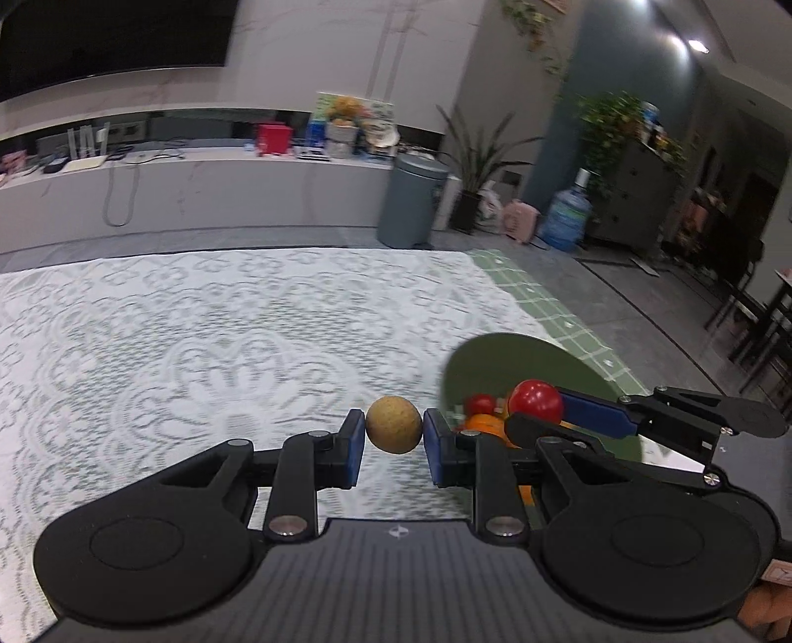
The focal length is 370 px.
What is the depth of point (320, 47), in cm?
126.4
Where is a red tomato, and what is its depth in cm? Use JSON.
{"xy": [534, 398], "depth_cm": 17.8}
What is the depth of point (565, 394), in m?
0.187
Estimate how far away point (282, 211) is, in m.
1.477
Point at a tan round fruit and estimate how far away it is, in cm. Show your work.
Position in the image: (391, 418)
Edge pixels: (393, 396), (393, 453)
Span in pixels = 453 - 396 = 57 px
Real span ≈ 2.3 cm
Distance from the camera = focal length * real span / span in pixels = 370 * 2.3 / 57 = 14.9 cm
